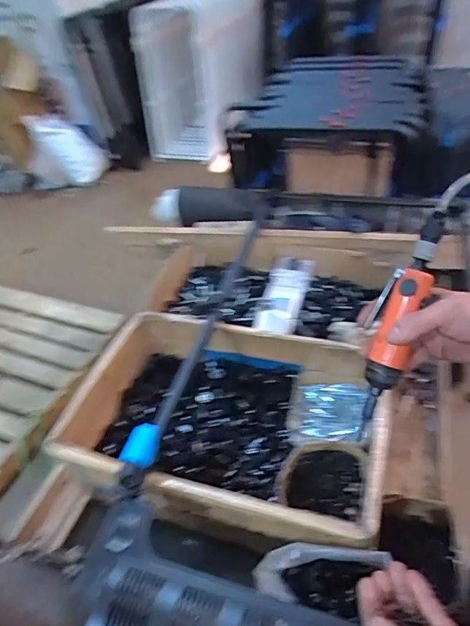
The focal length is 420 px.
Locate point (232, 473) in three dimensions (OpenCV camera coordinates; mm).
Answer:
(-5, 287, 754)

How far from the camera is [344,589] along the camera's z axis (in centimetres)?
54.9

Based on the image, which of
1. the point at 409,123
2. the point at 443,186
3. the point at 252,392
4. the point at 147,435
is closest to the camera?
the point at 147,435

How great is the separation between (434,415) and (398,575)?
55.2 centimetres

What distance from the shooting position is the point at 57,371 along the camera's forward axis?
73.02 inches

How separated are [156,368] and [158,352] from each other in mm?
50

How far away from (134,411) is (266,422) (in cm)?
26.4

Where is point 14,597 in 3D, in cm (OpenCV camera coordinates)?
(-27.0, 34.8, 51.9)

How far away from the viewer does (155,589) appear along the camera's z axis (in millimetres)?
487

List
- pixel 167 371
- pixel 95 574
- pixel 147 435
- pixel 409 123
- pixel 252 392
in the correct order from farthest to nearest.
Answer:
pixel 409 123 > pixel 167 371 > pixel 252 392 > pixel 147 435 > pixel 95 574

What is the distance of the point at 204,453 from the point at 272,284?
0.489m

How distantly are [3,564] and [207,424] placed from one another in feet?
1.309

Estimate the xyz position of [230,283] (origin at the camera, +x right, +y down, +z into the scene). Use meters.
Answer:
(-0.013, -0.081, 1.162)

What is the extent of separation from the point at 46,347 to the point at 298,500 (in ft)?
5.275

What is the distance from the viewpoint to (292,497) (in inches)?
28.67

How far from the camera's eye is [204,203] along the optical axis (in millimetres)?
1254

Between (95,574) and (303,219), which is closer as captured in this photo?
(95,574)

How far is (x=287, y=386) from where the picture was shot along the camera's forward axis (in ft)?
2.847

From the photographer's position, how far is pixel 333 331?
3.096ft

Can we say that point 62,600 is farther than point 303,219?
No

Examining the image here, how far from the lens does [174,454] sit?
2.566 feet

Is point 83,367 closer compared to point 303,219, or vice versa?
point 303,219

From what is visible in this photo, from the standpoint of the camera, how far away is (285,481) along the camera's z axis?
71.2cm
